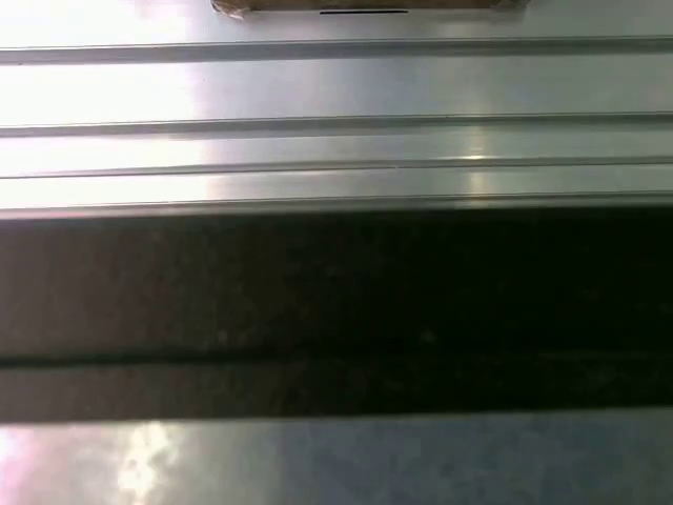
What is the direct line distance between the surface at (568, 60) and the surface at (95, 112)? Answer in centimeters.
~23.9 cm
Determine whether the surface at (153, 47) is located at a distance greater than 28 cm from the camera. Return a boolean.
false
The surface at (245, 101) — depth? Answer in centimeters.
~20.7 cm
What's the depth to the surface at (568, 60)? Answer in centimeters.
~20.9 cm
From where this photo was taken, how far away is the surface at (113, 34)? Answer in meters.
~0.205 m
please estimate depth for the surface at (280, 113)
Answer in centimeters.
~20.7 cm
